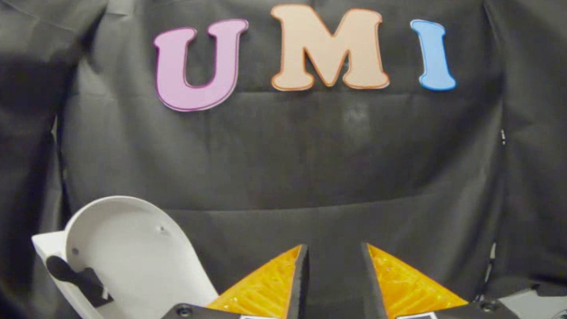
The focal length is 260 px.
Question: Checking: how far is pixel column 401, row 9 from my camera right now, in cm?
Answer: Approximately 69.4 cm.

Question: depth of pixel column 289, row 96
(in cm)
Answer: 69.9 cm, roughly.

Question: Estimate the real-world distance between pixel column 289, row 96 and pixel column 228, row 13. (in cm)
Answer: Best guess: 37.6 cm.

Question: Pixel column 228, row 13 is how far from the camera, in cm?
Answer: The depth is 67.7 cm.

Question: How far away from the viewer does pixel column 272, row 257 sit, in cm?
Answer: It's 72.2 cm away.

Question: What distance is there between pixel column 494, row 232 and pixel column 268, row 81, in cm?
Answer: The distance is about 110.4 cm.

